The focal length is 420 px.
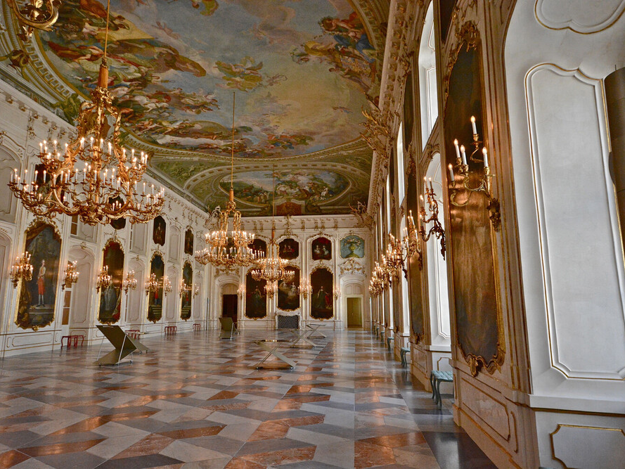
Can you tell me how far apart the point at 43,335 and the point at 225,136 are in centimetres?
937

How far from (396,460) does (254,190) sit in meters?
22.4

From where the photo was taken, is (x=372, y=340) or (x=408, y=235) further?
(x=372, y=340)

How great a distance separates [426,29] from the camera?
6.93 meters

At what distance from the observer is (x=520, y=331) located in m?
3.12

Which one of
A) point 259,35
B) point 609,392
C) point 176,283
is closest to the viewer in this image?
point 609,392

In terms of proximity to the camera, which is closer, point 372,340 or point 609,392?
point 609,392

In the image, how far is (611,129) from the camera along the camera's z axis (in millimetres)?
2378

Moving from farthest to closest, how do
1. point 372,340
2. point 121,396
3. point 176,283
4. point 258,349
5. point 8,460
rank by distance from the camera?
point 176,283 > point 372,340 > point 258,349 > point 121,396 > point 8,460

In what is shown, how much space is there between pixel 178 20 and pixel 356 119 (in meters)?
7.07

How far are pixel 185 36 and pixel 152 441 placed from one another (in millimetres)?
9642

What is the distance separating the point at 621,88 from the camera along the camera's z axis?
7.82ft

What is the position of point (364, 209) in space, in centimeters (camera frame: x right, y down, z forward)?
(311, -152, 2526)

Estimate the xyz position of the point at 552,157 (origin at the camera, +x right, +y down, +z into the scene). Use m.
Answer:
(1.80, -0.58, 3.18)

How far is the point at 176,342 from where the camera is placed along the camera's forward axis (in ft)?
51.0

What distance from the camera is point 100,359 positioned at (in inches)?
366

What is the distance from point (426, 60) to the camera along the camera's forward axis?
7310mm

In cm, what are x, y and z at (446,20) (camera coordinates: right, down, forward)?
(169, -270, 534)

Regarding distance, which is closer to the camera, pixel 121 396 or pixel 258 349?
pixel 121 396

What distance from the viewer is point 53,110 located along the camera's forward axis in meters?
12.7

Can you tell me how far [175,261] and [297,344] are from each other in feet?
32.7

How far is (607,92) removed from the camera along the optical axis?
2.47m

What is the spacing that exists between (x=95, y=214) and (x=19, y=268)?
658 centimetres
